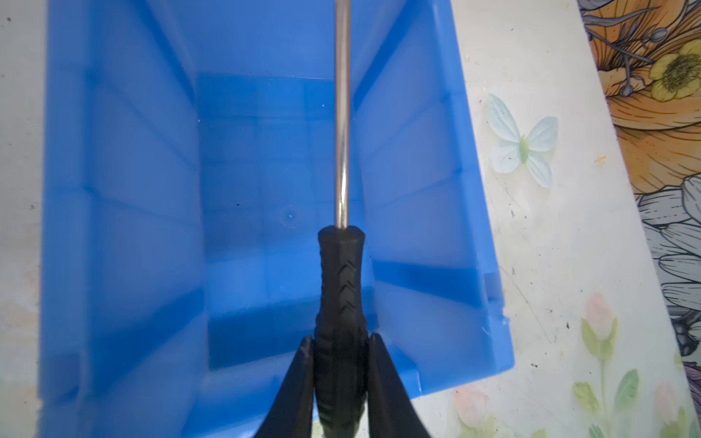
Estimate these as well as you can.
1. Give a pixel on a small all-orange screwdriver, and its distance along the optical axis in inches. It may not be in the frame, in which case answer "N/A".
N/A
